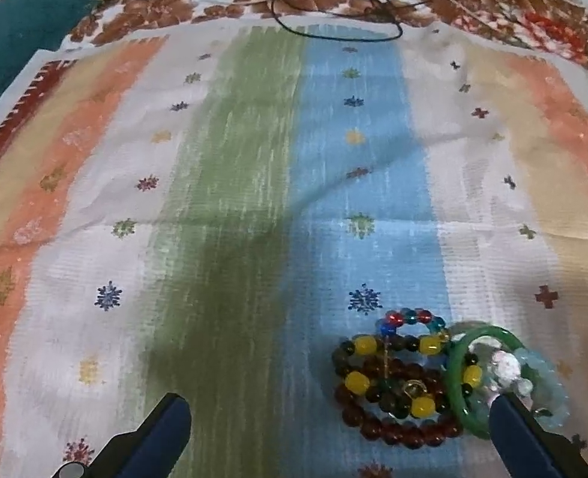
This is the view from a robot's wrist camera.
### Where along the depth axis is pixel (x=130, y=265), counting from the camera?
26.1 cm.

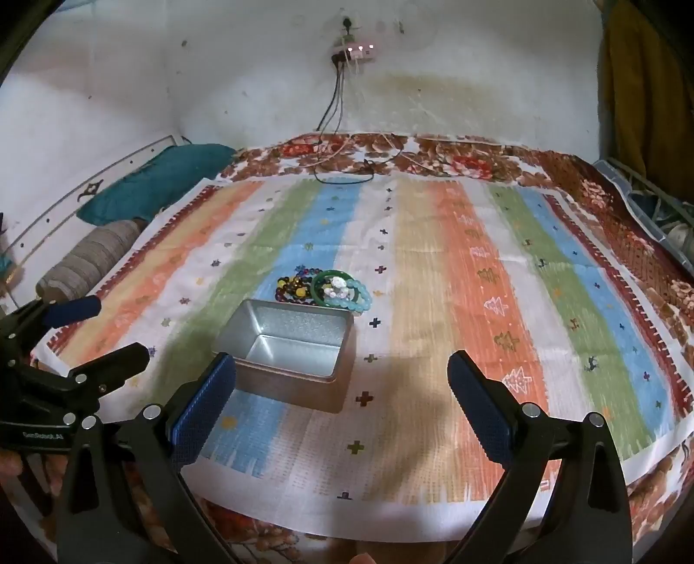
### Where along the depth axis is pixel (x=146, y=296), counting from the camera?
42.8 cm.

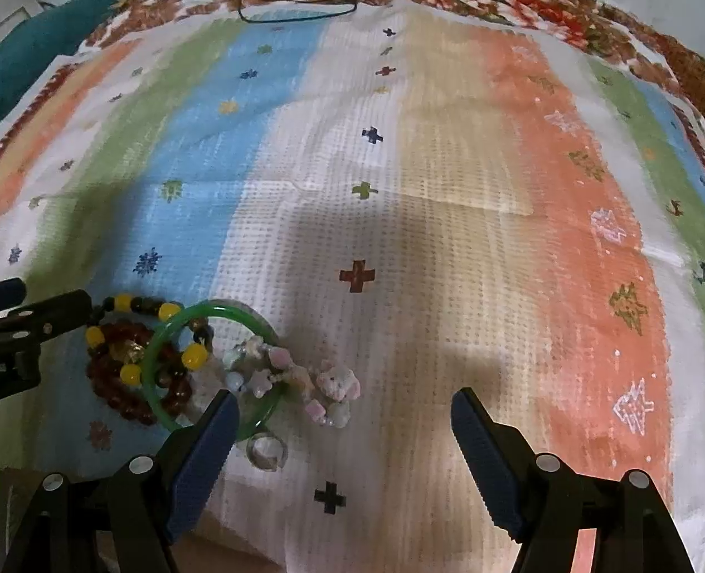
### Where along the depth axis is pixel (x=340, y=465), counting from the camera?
14.3 cm.

